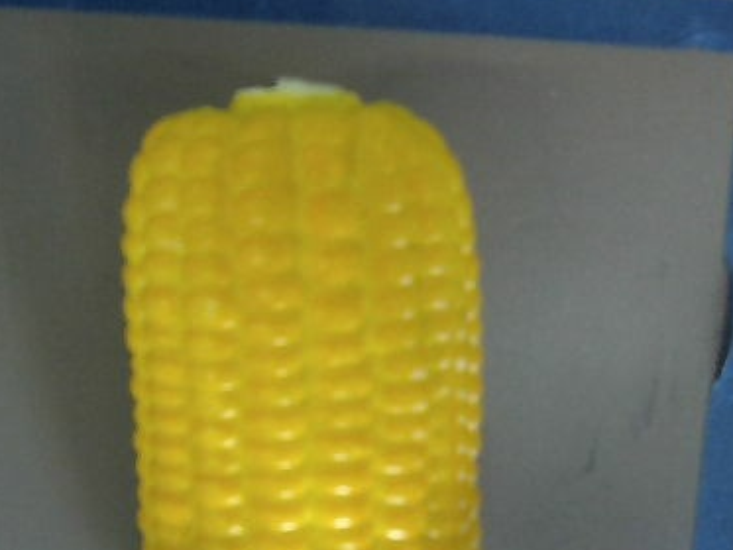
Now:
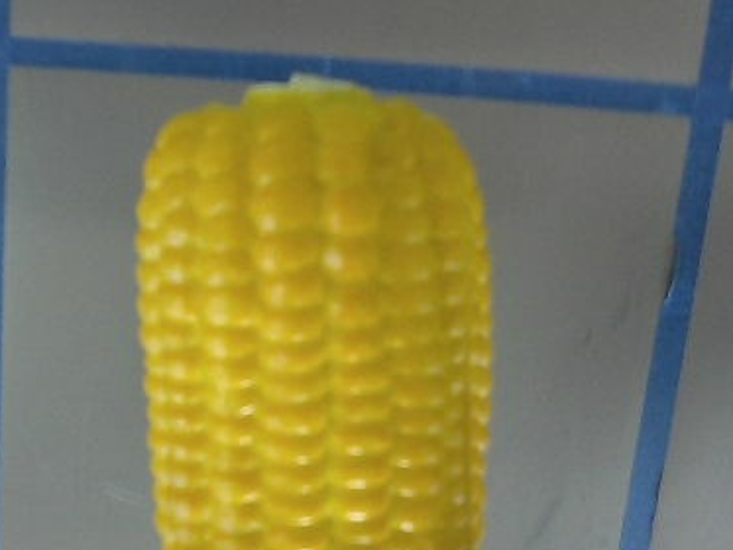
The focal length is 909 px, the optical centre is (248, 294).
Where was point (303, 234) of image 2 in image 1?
moved
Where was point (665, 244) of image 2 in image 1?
[711, 283]
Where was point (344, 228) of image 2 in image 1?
moved
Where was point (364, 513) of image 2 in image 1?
moved
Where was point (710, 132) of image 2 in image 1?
out of view
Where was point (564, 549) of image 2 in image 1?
out of view
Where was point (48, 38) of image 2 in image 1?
out of view
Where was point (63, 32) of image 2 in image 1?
out of view
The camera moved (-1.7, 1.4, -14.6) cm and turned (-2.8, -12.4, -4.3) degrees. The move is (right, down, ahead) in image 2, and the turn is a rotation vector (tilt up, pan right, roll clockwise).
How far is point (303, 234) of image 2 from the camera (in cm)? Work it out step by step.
Same point in image 1: it moved, so can't triangulate
Depth ≈ 11.4 cm
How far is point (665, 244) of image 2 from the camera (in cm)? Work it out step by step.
Same point in image 1: (711, 283)
Lens distortion: small
With the camera's turn undone = (711, 283) rotated by (2.8, 12.4, 4.3) degrees = (996, 282)
Shift in x = 996 - 665 = 331 px
Pixels from centre = 996 - 248 = 748 px
Depth = (focal length * move right - pixels from centre * move ahead) / shift = (909 * (-1.7) - 748 * (-14.6)) / 331 = (-1545.3 - (-10920.8)) / 331 = 9375.5 / 331 = 28.3 cm
